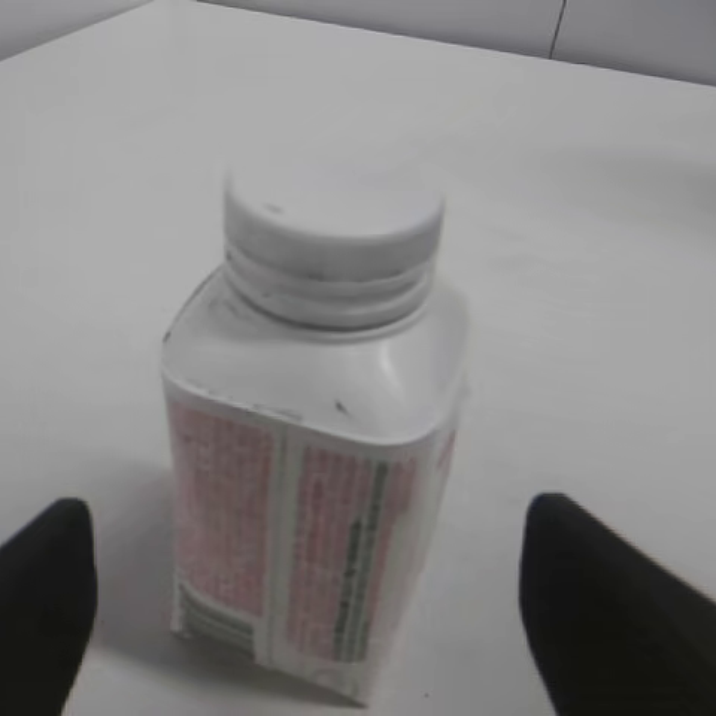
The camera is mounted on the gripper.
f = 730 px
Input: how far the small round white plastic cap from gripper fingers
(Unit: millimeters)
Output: 46
